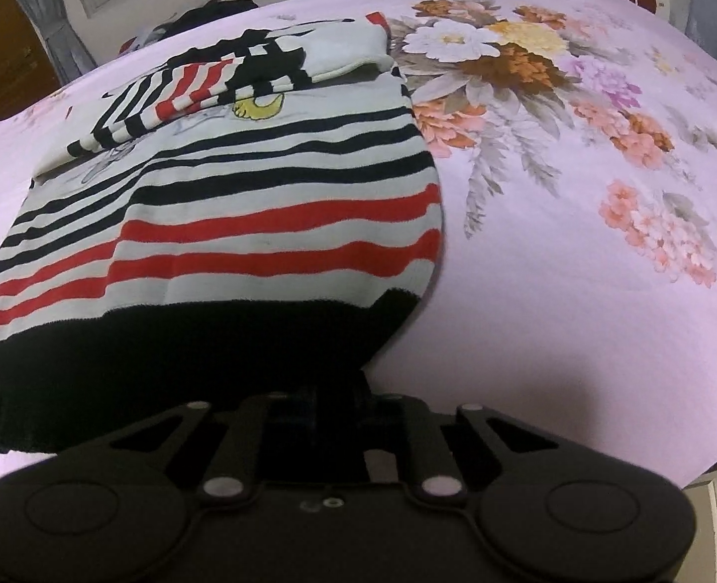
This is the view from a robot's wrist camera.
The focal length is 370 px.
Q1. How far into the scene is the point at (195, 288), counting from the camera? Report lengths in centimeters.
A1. roughly 19.1 cm

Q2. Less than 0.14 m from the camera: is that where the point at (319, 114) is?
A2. nope

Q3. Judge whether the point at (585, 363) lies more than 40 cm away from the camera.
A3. nope

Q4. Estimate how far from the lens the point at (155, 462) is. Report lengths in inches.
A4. roughly 2.3 in

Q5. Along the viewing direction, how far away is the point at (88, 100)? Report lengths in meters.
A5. roughly 0.439 m

